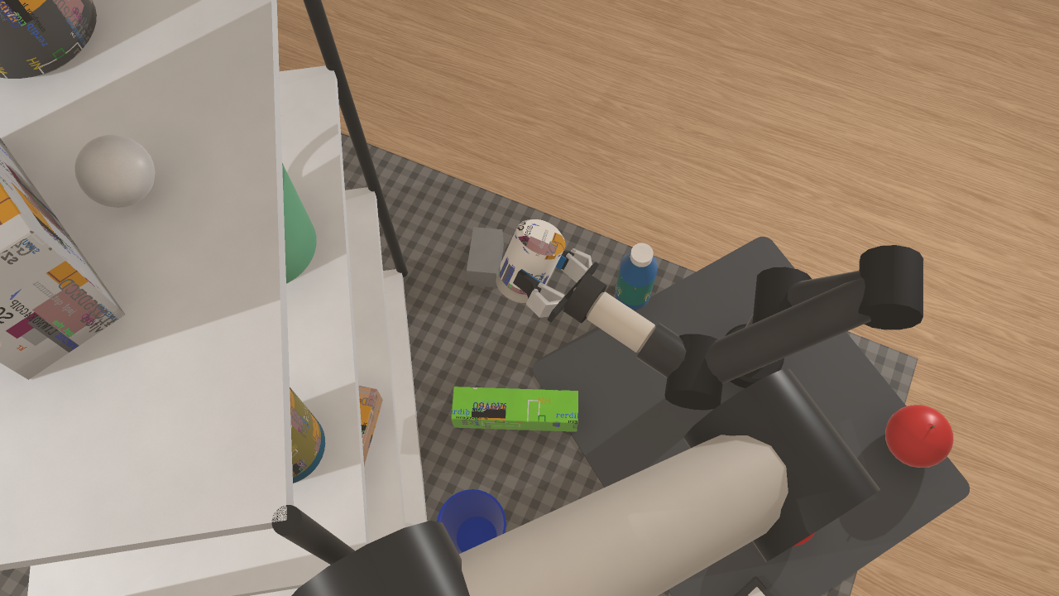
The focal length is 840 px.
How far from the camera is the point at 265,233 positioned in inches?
19.92

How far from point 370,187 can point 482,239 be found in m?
0.241

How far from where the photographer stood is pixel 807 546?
109.3cm

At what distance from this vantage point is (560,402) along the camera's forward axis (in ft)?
3.724

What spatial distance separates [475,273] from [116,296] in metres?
0.752

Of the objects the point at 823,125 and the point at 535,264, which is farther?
the point at 823,125

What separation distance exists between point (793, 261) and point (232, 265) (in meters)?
1.807

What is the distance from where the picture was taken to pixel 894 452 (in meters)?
1.108

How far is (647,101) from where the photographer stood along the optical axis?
7.579ft

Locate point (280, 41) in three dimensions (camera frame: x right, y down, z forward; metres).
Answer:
(-0.714, -0.736, 2.414)

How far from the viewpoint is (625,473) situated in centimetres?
113.7

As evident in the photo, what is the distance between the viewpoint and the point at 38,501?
0.440 m

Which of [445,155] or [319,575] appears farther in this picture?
[445,155]

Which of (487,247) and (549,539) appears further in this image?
(487,247)

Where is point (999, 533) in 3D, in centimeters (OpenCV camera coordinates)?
(101.4, 50.8, 181.5)

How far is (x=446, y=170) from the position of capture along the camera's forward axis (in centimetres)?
222.4

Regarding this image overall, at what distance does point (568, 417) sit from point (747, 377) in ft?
0.834
